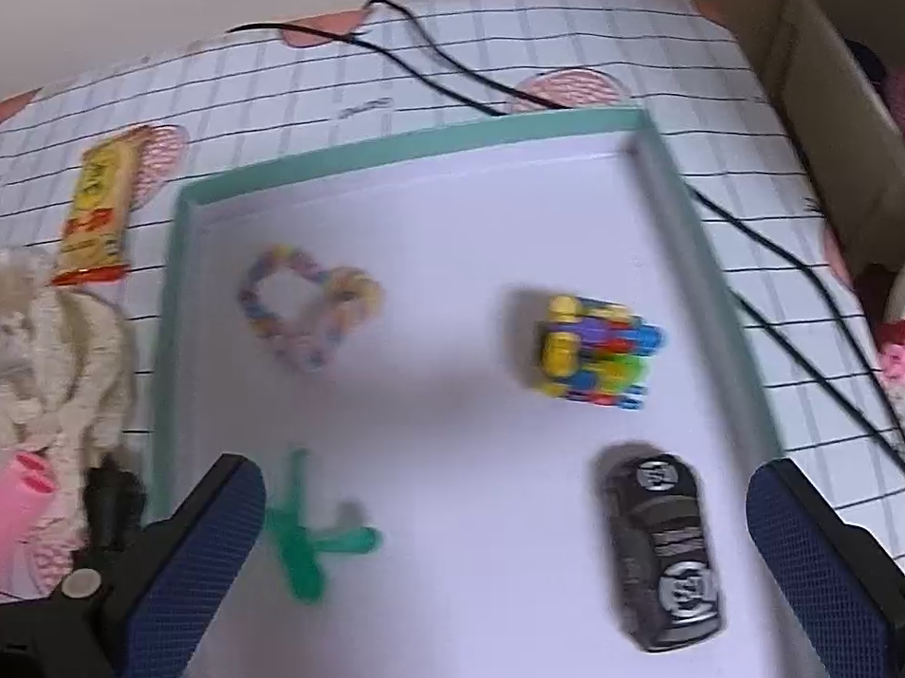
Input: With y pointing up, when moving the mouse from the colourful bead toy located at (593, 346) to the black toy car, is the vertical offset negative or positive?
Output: negative
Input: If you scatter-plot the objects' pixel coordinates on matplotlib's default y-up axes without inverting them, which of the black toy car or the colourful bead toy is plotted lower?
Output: the colourful bead toy
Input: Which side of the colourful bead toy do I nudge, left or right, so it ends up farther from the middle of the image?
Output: left
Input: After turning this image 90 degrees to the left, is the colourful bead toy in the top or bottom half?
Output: top
